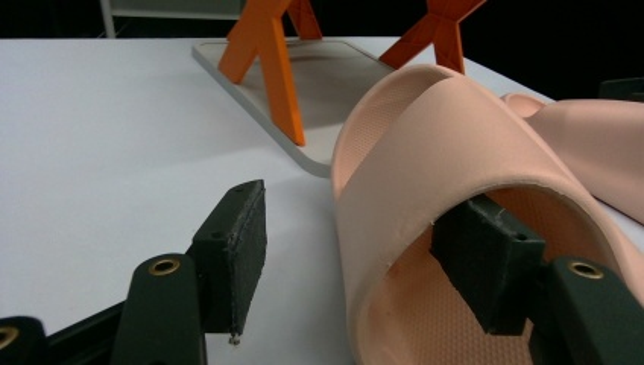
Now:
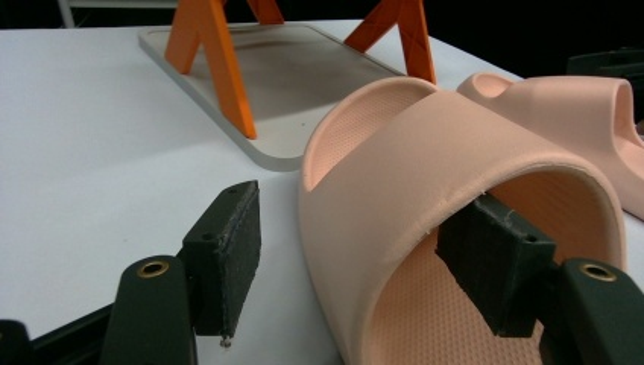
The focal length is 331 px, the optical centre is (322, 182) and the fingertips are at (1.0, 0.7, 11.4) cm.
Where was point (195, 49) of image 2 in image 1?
[250, 60]
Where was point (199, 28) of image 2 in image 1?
[258, 40]
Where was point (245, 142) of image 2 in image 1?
[294, 148]
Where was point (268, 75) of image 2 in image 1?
[310, 87]
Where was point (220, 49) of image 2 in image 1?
[278, 61]
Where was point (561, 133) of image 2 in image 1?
[594, 155]
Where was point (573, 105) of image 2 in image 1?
[607, 130]
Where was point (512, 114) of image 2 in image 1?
[545, 135]
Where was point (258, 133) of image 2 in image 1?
[307, 140]
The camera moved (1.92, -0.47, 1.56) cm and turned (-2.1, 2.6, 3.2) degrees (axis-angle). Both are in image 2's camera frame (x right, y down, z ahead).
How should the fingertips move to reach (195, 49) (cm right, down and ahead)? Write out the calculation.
In image 1: (250, 60)
Lens distortion: small
Without the rotation = (250, 60) rotated by (2.1, -2.6, -3.2) degrees = (226, 49)
Disparity in x = 226 - 195 = 31 px
Pixels from centre = 226 - 322 = -96 px
Depth = (focal length * move right - pixels from centre * move ahead) / disparity = (331 * 1.92 - (-96) * 1.56) / 31 = (635.52 - (-149.76)) / 31 = 785.28 / 31 = 25.3 cm
Right of the camera = (x - centre x) * depth / focal length = (195 - 322) * 25.3 / 331 = -9.7 cm
Down from the camera = (y - centre y) * depth / focal length = (49 - 182) * 25.3 / 331 = -10.2 cm
From the fingertips = (right, down, depth) - fingertips = (-9.7, -10.2, 25.3) - (1.0, 0.7, 11.4) = (-10.7, -10.9, 13.9) cm
Between the fingers? no
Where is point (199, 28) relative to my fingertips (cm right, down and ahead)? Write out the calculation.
In image 1: (258, 40)
Lens distortion: small
Without the rotation = (258, 40) rotated by (2.1, -2.6, -3.2) degrees = (233, 28)
Disparity in x = 233 - 199 = 34 px
Pixels from centre = 233 - 322 = -89 px
Depth = (focal length * move right - pixels from centre * move ahead) / disparity = (331 * 1.92 - (-89) * 1.56) / 34 = (635.52 - (-138.84)) / 34 = 774.36 / 34 = 22.8 cm
Right of the camera = (x - centre x) * depth / focal length = (199 - 322) * 22.8 / 331 = -8.5 cm
Down from the camera = (y - centre y) * depth / focal length = (28 - 182) * 22.8 / 331 = -10.6 cm
From the fingertips = (right, down, depth) - fingertips = (-8.5, -10.6, 22.8) - (1.0, 0.7, 11.4) = (-9.5, -11.3, 11.4) cm
Between the fingers? no
